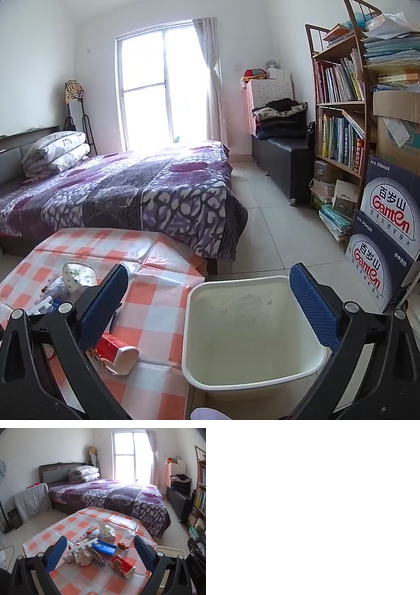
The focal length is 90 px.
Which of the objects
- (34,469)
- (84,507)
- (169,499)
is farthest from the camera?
(169,499)

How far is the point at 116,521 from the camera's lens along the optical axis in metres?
0.540

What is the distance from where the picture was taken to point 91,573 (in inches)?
9.89

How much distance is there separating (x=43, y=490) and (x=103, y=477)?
86.22 inches

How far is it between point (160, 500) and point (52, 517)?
1406 mm

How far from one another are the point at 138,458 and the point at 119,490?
205.0cm

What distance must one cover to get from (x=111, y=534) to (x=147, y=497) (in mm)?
582

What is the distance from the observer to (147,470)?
2.108 metres

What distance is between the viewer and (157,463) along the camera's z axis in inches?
69.48

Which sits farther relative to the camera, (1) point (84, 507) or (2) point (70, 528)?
(1) point (84, 507)

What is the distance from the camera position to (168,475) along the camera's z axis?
1.527 meters

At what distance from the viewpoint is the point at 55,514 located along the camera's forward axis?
1.230 meters

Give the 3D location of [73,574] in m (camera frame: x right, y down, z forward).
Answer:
(-0.108, 0.236, 0.236)

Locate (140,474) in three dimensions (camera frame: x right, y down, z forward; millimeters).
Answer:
(1164, -1179, 2300)

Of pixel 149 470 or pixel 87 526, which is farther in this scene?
pixel 149 470

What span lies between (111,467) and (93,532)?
8.955ft

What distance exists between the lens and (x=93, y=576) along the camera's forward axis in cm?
24.1

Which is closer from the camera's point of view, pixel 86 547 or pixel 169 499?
pixel 86 547

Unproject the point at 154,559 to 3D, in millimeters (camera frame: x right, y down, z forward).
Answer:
(51, 46, 63)

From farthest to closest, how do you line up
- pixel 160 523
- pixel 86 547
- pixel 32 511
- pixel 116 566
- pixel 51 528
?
1. pixel 32 511
2. pixel 160 523
3. pixel 51 528
4. pixel 86 547
5. pixel 116 566

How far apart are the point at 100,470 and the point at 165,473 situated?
7.047ft

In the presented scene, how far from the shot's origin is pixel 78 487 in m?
1.335

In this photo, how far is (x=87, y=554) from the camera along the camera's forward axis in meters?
0.280
